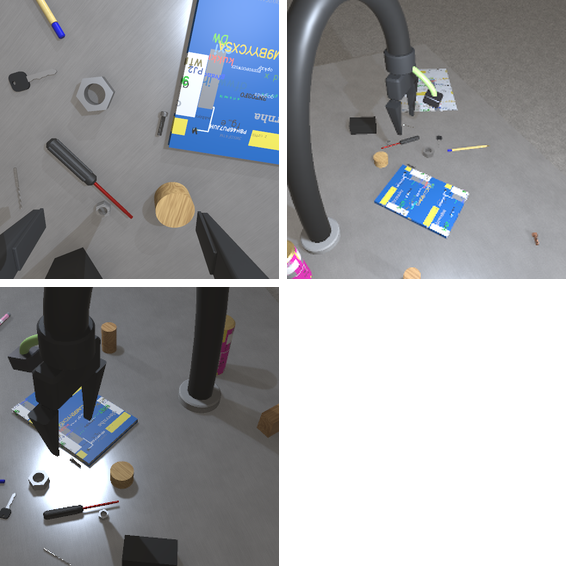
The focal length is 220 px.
(1) Estimate how far the nut at (85, 96) lies from the bolt at (162, 122) in the physical scene. Reply in plain English.
Solution: The bolt at (162, 122) and the nut at (85, 96) sit about 8.3 cm from each other.
(2) Measured from the camera, is the point at (109, 222) farther than the book at (230, 82)? Yes or no?
Solution: yes
(3) need distance the cylinder at (173, 205) to the screwdriver at (78, 168)
Reply in plain English.
Solution: The distance of the cylinder at (173, 205) from the screwdriver at (78, 168) is about 11.0 cm.
(4) I want to know how far the screwdriver at (78, 168) is from the camera. Reply in plain English.
Solution: In this image, the depth of the screwdriver at (78, 168) is roughly 24.0 cm.
(5) Please report the distance between the lens and the cylinder at (173, 205). Reply in plain English.
Solution: Along the camera's viewing axis, the cylinder at (173, 205) is 23.7 cm out.
(6) Check whether the distance from the camera to the nut at (85, 96) is below 49 cm. Yes or no?
Solution: yes
(7) Less than 40 cm between the lens and the bolt at (162, 122)? Yes or no?
Solution: yes
